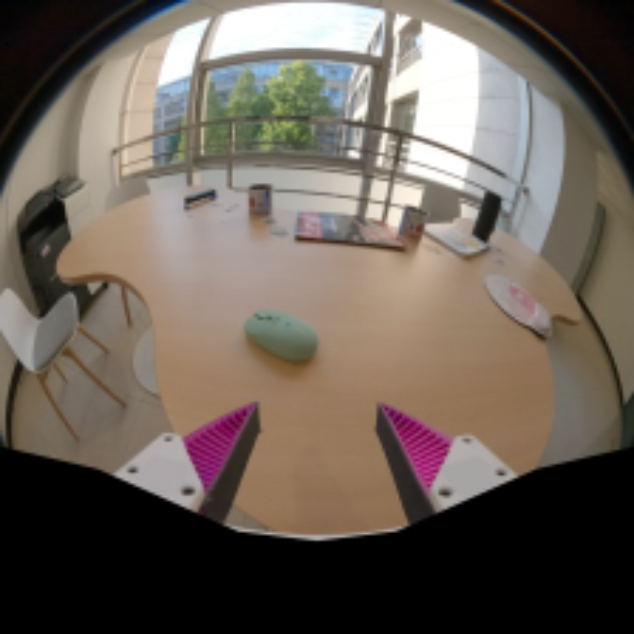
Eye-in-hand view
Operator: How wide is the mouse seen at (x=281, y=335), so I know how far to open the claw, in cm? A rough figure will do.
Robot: 5
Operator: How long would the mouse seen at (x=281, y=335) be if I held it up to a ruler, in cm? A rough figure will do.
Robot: 10
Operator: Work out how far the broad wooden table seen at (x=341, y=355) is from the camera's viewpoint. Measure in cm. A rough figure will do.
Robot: 32
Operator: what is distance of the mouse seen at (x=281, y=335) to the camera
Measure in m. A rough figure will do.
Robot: 0.30
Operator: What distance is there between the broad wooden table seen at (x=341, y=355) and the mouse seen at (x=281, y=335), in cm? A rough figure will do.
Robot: 8
